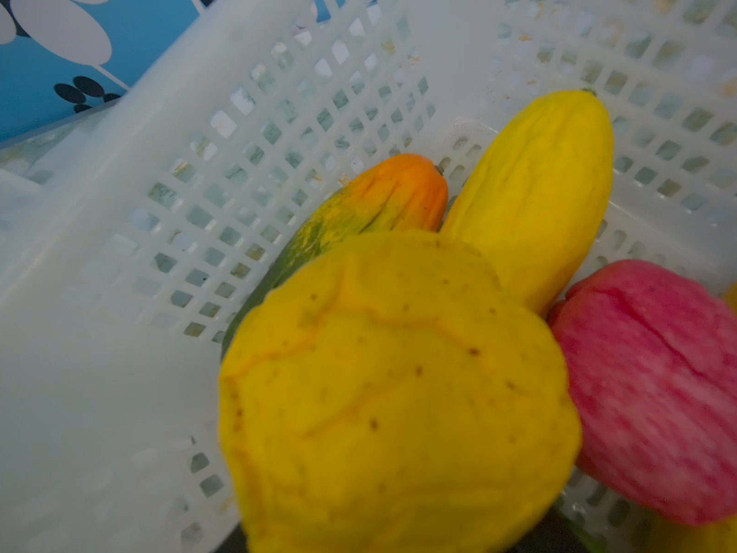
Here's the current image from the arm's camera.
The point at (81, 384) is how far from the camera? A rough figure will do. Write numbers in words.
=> twelve centimetres
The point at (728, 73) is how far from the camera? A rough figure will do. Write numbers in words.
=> nine centimetres
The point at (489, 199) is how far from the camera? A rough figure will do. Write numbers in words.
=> eleven centimetres
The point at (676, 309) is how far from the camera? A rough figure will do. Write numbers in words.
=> eight centimetres
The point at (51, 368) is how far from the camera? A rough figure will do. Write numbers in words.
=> eleven centimetres
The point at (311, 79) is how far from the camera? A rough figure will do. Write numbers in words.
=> twelve centimetres
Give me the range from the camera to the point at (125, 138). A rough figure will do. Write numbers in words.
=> ten centimetres
